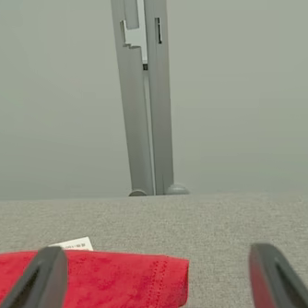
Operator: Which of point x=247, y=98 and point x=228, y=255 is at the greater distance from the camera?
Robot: point x=247, y=98
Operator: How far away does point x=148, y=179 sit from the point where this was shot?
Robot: 30.6 inches
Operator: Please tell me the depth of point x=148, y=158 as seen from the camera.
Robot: 30.1 inches
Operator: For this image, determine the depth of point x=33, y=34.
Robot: 27.6 inches
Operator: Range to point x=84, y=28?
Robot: 27.3 inches
